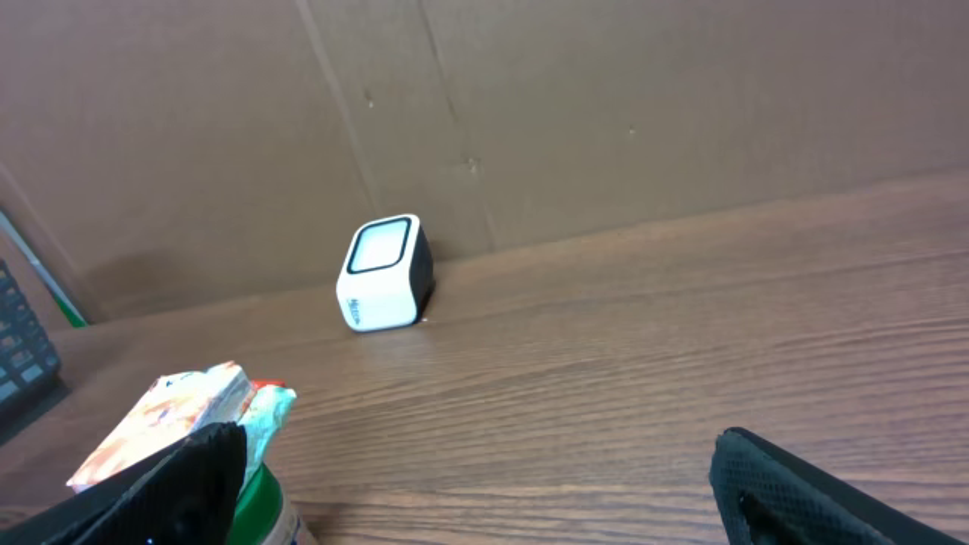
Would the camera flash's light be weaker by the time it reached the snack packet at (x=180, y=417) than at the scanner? no
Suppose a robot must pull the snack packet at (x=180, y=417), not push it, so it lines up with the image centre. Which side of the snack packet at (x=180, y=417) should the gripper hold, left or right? right
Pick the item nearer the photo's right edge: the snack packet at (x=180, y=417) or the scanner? the scanner
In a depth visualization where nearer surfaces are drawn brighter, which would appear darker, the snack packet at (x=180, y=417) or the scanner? the scanner
